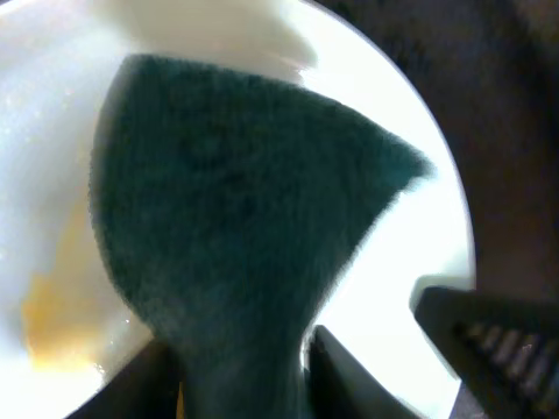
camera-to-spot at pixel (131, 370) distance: 6.5 cm
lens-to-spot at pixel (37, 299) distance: 10.3 cm
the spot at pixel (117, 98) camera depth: 10.7 cm
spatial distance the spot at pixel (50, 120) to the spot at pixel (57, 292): 5.0 cm
